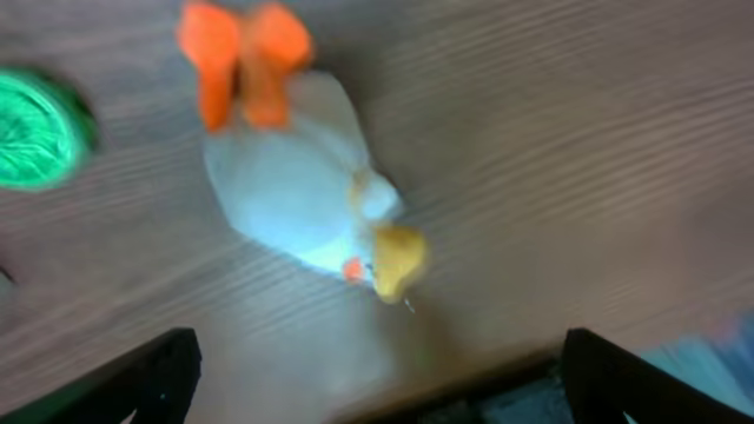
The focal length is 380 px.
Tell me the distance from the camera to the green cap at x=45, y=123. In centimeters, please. 16.5
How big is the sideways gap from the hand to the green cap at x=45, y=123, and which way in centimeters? 14.3 to the left
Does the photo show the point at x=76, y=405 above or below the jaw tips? below
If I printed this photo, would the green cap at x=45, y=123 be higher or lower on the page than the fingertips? higher
